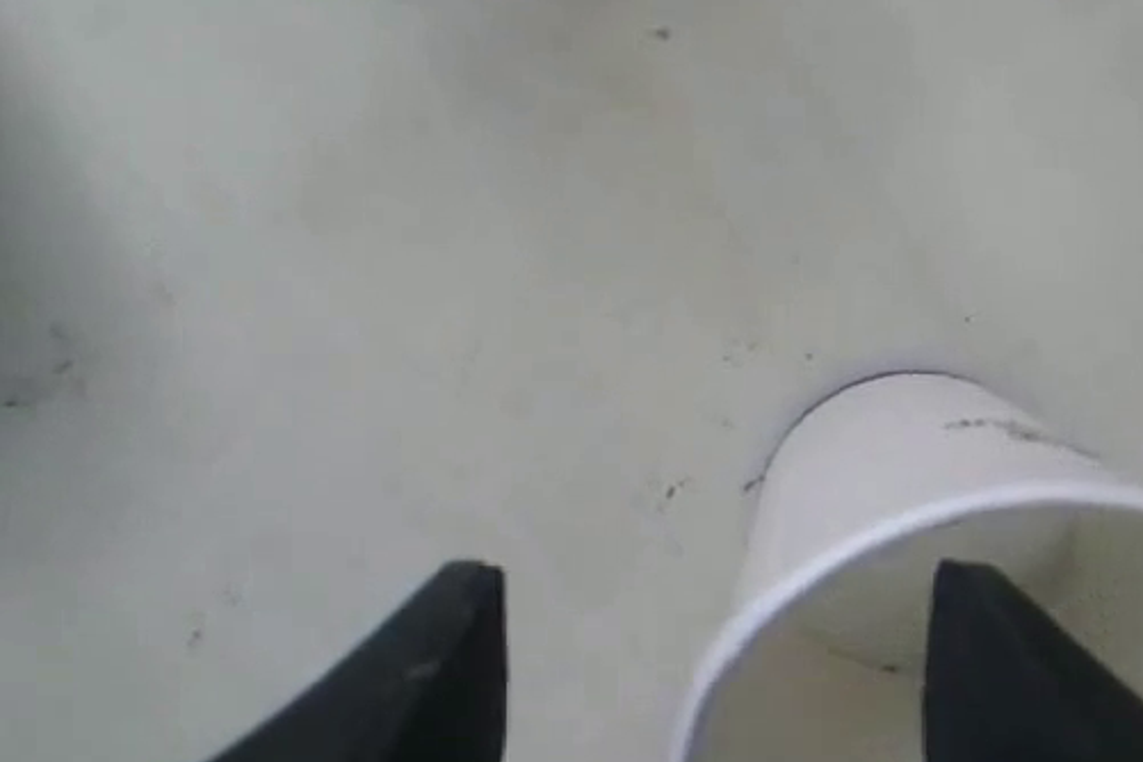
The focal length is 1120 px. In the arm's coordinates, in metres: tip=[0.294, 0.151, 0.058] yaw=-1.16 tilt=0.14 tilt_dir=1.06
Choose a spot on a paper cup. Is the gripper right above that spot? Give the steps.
Paper cup: pixel (868, 471)
Spot straight below the gripper: (721, 641)
Offset right in the image ≈ 0.015 m
Offset up in the image ≈ 0.014 m
Image right, in the arm's axes = (cos(yaw), sin(yaw)) = (cos(-1.16), sin(-1.16)) = (0.399, -0.917)
Image up, in the arm's axes = (-sin(yaw), cos(yaw)) = (0.917, 0.399)
Move = offset right × image right + offset up × image up = 0.015 × (0.399, -0.917) + 0.014 × (0.917, 0.399) = (0.019, -0.008) m
Goal = tip + move = (0.294, 0.151) + (0.019, -0.008) = (0.313, 0.143) m
Distance to move = √(0.019² + (-0.008)²) = 0.021 m
Lined up (within 0.02 m)? 0.021 ≥ 0.02, so no
